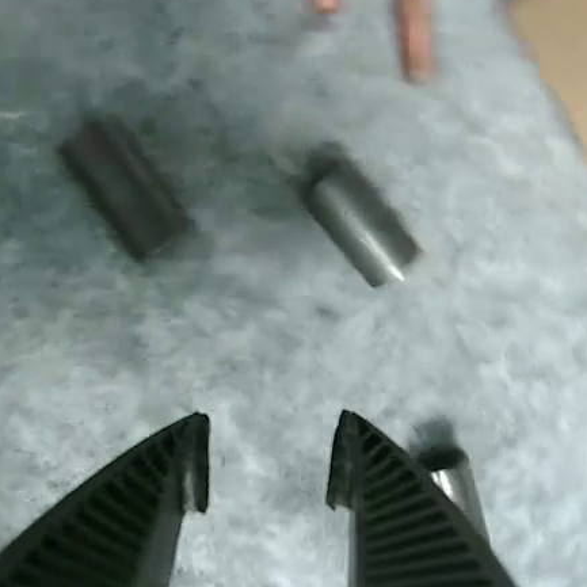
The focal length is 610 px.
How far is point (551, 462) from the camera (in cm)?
20.2
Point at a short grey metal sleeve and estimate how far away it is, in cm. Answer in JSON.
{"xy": [342, 201], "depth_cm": 16.3}
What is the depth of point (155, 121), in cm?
16.2
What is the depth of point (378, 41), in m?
0.178
